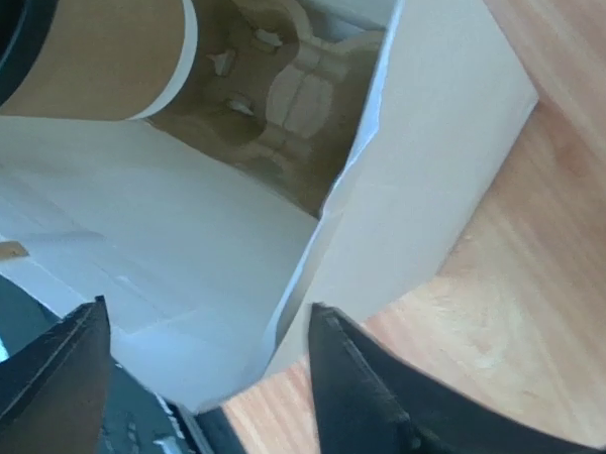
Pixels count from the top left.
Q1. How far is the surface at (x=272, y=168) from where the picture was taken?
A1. approx. 0.368 metres

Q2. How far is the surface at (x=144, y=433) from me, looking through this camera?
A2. approx. 0.464 metres

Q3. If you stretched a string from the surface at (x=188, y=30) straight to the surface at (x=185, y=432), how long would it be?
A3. approx. 0.311 metres

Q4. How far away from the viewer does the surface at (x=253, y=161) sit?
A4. approx. 0.369 metres

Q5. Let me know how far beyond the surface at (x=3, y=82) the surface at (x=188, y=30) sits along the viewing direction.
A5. approx. 0.069 metres

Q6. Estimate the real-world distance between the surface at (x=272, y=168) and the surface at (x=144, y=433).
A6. approx. 0.230 metres

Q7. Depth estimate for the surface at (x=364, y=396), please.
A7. approx. 0.094 metres

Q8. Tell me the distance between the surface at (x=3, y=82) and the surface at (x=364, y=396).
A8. approx. 0.138 metres

